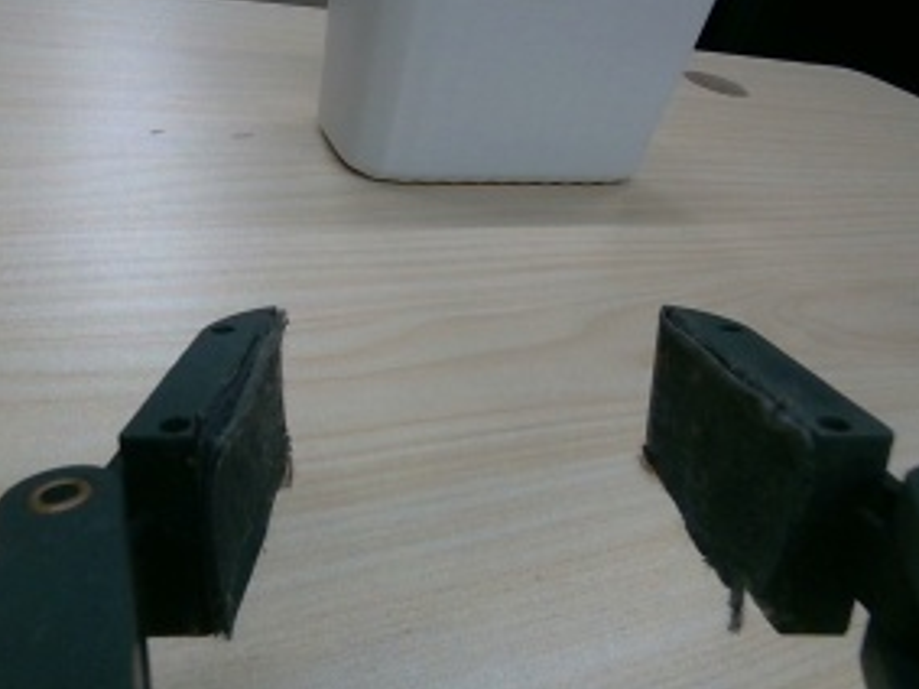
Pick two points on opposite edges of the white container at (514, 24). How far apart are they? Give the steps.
Actual span ≈ 14.6 cm
Edges: (326, 48), (693, 48)
Apparent span = 693 - 326 = 367 px
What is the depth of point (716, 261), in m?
0.28
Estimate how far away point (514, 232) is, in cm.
26.7
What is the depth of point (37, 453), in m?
0.15
